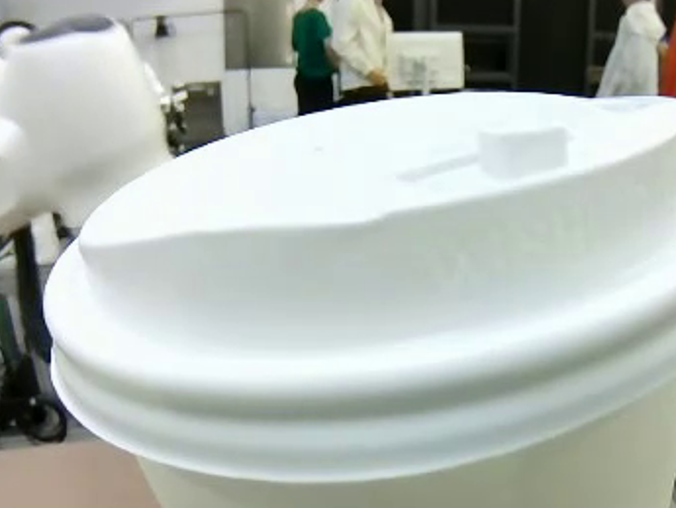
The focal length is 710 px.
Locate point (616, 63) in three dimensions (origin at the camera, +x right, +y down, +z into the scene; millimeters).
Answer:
(1438, -1030, 3493)

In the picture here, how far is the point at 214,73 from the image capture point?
6149 mm

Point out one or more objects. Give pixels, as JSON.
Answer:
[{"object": "cup", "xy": [408, 477]}]

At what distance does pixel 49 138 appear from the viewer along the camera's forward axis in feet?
1.316

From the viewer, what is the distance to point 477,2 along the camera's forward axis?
6.285 metres

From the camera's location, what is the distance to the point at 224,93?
20.042 feet

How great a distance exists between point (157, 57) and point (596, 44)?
13.647 feet

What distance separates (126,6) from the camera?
585.4cm

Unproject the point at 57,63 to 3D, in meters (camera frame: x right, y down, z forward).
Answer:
(-0.168, -0.114, 0.396)

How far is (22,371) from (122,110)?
6.892 feet

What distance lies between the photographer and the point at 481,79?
6521 mm

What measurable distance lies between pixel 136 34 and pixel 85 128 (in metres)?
6.060

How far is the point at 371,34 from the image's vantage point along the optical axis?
165.80 inches

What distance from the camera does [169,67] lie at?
605.0 centimetres
